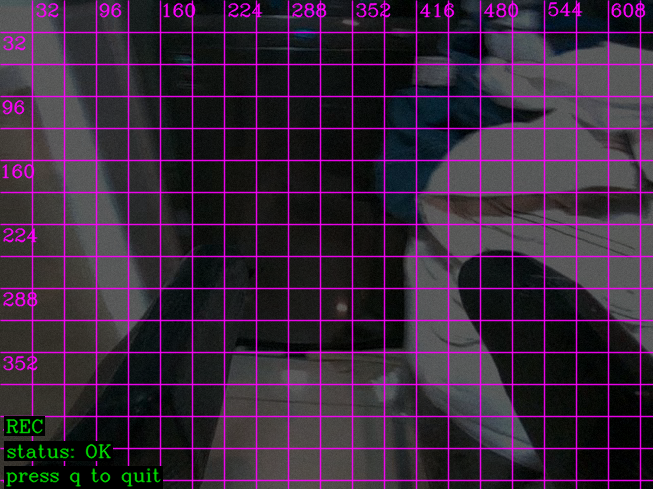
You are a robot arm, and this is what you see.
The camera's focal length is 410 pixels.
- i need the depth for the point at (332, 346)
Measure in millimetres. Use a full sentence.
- The camera's distance to the point at (332, 346) comes out to 980 millimetres.
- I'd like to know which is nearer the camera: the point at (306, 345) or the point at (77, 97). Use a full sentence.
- From the camera's viewpoint, the closer of the point at (306, 345) and the point at (77, 97) is the point at (77, 97).
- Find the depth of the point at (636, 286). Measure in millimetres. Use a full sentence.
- Looking through the camera, the point at (636, 286) is about 252 millimetres away.
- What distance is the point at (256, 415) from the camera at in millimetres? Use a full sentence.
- Seen from the camera, the point at (256, 415) lies at a depth of 879 millimetres.
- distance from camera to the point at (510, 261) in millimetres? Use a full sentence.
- The point at (510, 261) sits 93 millimetres from the camera.
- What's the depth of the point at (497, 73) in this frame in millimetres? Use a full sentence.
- The camera's distance to the point at (497, 73) comes out to 290 millimetres.
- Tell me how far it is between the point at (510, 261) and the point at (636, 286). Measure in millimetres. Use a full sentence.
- Measured in 3D, the distance from the point at (510, 261) to the point at (636, 286) is 219 millimetres.
